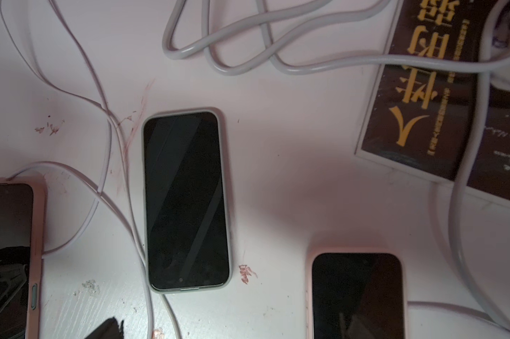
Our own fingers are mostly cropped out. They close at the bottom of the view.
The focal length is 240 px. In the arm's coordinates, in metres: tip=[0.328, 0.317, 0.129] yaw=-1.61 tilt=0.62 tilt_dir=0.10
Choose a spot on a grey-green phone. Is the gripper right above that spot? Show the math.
Grey-green phone: at (186, 201)
Going straight down, the gripper lands at: (244, 279)
Gap right in the picture ≈ -0.052 m
Gap up in the picture ≈ 0.063 m
Picture right, in the arm's axes = (cos(yaw), sin(yaw)) = (cos(-1.61), sin(-1.61)) = (-0.039, -0.999)
Picture up, in the arm's axes = (-sin(yaw), cos(yaw)) = (0.999, -0.039)
Move = gap right * picture right + gap up * picture up = -0.052 * (-0.039, -0.999) + 0.063 * (0.999, -0.039) = (0.065, 0.049) m
Target = tip + move = (0.328, 0.317) + (0.065, 0.049) = (0.393, 0.366) m
Length of the move = sqrt(0.065^2 + 0.049^2) = 0.081 m
Lined up (within 0.02 m)? 0.081 >= 0.02, so no
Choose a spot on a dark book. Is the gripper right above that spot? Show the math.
Dark book: at (469, 99)
Going straight down, the gripper lands at: (244, 279)
Gap right in the picture ≈ 0.190 m
Gap up in the picture ≈ 0.145 m
Picture right, in the arm's axes = (cos(yaw), sin(yaw)) = (cos(-1.61), sin(-1.61)) = (-0.039, -0.999)
Picture up, in the arm's axes = (-sin(yaw), cos(yaw)) = (0.999, -0.039)
Move = gap right * picture right + gap up * picture up = 0.190 * (-0.039, -0.999) + 0.145 * (0.999, -0.039) = (0.137, -0.195) m
Target = tip + move = (0.328, 0.317) + (0.137, -0.195) = (0.465, 0.122) m
Length of the move = sqrt(0.137^2 + (-0.195)^2) = 0.238 m
Lined up (within 0.02 m)? 0.238 >= 0.02, so no
